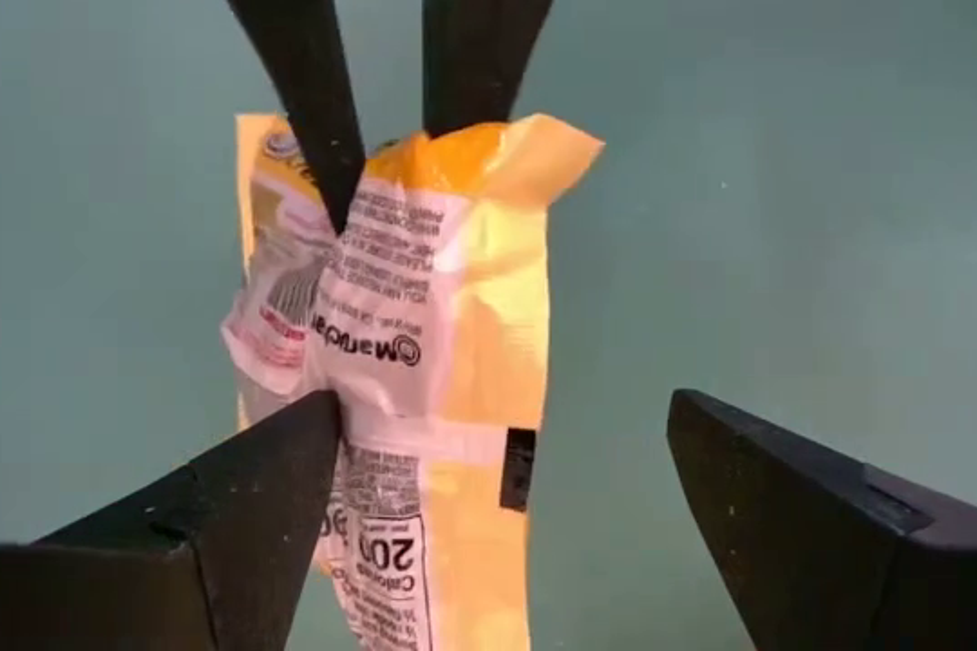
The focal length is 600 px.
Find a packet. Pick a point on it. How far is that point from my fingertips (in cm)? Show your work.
Where the fingertips would meet: at (518, 427), depth ≈ 10.9 cm
Packet: at (431, 313), depth ≈ 9.6 cm
Forward = object depth − fingertip depth = 9.6 − 10.9 = -1.3 cm
Right of the fingertips ≈ -1.5 cm
Down from the fingertips ≈ -2.0 cm
Straight-line distance = √(forward² + right² + down²) = √((-1.3)² + (-1.5)² + (-2.0)²) = 2.8 cm
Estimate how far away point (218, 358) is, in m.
0.217
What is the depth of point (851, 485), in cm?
7.1
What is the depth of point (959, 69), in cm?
17.3
